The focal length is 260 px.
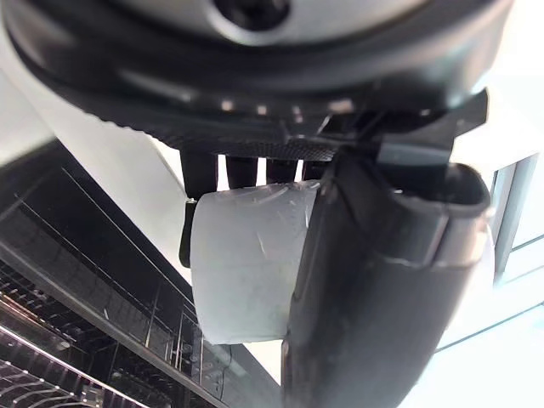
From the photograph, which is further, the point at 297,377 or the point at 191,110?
the point at 297,377

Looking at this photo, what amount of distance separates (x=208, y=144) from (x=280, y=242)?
0.138 ft

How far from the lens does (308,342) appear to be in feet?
0.23

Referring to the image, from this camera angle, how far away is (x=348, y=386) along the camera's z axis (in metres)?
0.06

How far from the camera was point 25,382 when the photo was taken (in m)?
0.28

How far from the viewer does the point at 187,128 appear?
0.06 meters

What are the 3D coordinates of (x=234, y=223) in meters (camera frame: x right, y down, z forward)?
(-0.020, 0.003, 0.099)

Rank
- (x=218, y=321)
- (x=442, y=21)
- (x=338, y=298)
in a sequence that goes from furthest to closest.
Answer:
1. (x=218, y=321)
2. (x=338, y=298)
3. (x=442, y=21)

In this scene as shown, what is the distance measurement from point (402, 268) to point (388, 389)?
35mm

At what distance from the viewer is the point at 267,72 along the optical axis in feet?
0.15

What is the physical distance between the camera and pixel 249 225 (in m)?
0.10

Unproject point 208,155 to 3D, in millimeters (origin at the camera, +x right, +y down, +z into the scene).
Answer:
(-34, -27, 116)

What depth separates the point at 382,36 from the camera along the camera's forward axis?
4.1 centimetres

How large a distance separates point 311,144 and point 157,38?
0.135ft

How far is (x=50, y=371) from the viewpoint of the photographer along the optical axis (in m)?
0.29

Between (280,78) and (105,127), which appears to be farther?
(105,127)

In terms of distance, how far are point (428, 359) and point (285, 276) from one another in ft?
0.15

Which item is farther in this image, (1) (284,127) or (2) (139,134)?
(2) (139,134)

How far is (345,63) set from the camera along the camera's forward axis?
4.4cm

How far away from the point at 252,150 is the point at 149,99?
0.05 m

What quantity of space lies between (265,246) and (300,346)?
35 millimetres

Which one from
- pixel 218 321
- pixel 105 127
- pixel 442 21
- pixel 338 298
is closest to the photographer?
pixel 442 21

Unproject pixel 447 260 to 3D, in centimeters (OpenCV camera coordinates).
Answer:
(3.1, 0.9, 4.9)
